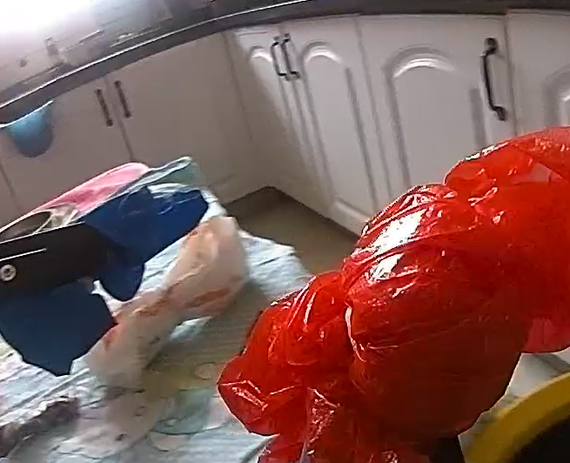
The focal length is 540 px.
The range from the camera to the spot at (182, 311) is 39 centimetres.
The spot at (163, 124) and the spot at (450, 376) sit about 173 centimetres from each other.
Measured point to point, the spot at (369, 110) and the spot at (51, 97) are 103 centimetres apart.
